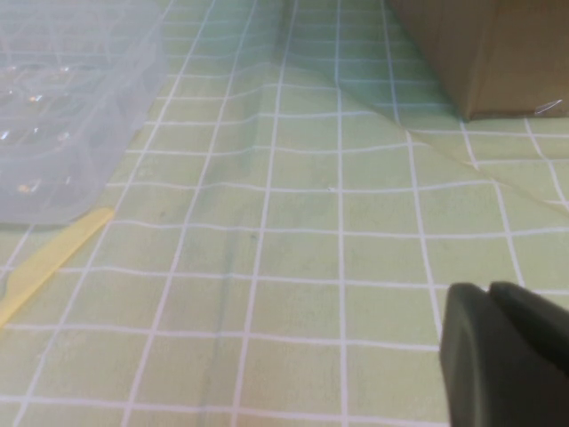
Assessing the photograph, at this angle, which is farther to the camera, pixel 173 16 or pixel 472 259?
pixel 173 16

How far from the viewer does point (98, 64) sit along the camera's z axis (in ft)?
1.537

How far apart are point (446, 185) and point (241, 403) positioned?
0.190m

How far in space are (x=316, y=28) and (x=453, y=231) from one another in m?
0.312

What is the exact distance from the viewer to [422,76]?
0.461 meters

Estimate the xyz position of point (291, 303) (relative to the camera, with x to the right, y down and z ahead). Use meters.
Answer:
(0.007, 0.044, 0.278)

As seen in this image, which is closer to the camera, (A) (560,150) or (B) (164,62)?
(A) (560,150)

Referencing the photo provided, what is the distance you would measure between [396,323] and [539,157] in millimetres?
184

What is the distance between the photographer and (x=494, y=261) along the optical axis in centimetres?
29.4

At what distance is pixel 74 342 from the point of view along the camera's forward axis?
266 mm

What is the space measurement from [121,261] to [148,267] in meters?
0.017

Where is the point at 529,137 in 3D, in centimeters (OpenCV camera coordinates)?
(18.1, -5.9, 38.9)

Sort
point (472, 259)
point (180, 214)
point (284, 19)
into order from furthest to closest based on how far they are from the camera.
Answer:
1. point (284, 19)
2. point (180, 214)
3. point (472, 259)

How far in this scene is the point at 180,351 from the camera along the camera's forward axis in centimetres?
26.0

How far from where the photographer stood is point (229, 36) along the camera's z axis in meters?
0.530

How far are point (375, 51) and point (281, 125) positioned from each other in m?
0.160

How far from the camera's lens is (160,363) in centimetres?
25.5

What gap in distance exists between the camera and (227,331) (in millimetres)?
267

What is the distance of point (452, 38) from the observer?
412 millimetres

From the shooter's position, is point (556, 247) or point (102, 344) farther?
point (556, 247)

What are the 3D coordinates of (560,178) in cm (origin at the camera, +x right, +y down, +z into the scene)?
(18.4, -2.7, 35.3)

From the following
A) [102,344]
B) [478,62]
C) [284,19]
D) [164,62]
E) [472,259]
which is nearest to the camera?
[102,344]

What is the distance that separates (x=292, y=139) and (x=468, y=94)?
5.23 inches
